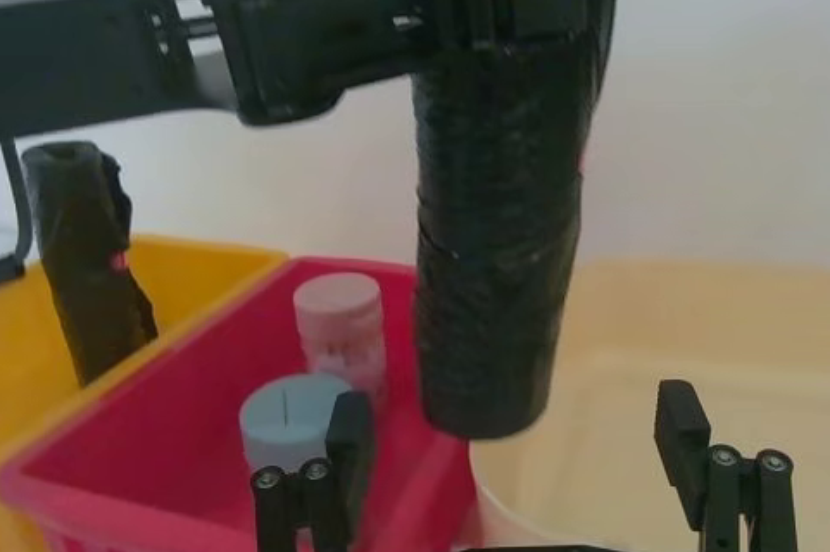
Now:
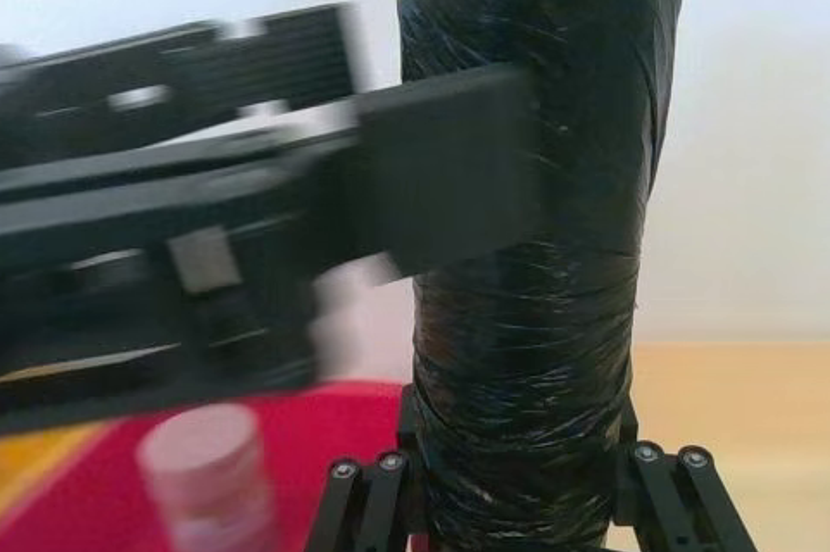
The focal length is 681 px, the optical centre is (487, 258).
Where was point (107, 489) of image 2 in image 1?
[258, 331]
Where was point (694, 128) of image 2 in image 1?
[773, 82]
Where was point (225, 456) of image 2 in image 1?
[357, 307]
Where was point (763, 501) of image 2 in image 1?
[798, 412]
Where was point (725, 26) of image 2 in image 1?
out of view
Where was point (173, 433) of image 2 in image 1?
[322, 286]
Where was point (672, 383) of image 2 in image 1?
[728, 304]
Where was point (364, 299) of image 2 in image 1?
hidden
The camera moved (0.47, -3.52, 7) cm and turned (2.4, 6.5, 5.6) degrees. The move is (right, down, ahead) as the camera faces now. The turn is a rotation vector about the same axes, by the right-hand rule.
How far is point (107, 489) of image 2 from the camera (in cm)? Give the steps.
Match in image 1: (258, 331)
Lens distortion: small
Corrected for the turn = (258, 331) rotated by (-2.4, -6.5, -5.6) degrees = (177, 391)
Parallax in y = 391 - 489 = -98 px
Pixels from centre = 391 - 258 = 133 px
Depth = (focal length · move down - pixels from centre · move ahead) / parallax = (681 · (-3.52) - 133 · 7) / (-98) = (-2397.12 - 931) / (-98) = -3328.12 / (-98) = 34.0 cm
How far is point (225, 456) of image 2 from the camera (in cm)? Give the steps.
Match in image 1: (357, 307)
Lens distortion: small
Corrected for the turn = (357, 307) rotated by (-2.4, -6.5, -5.6) degrees = (281, 354)
Parallax in y = 354 - 456 = -102 px
Pixels from centre = 354 - 258 = 96 px
Depth = (focal length · move down - pixels from centre · move ahead) / parallax = (681 · (-3.52) - 96 · 7) / (-102) = (-2397.12 - 672) / (-102) = -3069.12 / (-102) = 30.1 cm
